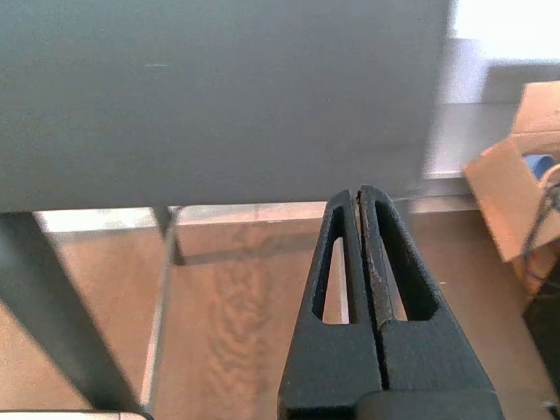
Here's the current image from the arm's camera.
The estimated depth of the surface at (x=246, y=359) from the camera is 790 mm.
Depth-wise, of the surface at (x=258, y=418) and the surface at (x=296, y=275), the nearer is the surface at (x=258, y=418).
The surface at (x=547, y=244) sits 676 mm from the camera.
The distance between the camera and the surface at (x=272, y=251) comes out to 974 mm.
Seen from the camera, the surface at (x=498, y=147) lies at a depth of 880 mm.
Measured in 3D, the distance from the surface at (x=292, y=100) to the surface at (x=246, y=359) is 652 mm.
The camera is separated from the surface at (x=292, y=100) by 246 mm.
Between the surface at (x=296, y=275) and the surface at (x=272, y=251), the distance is 91 mm.
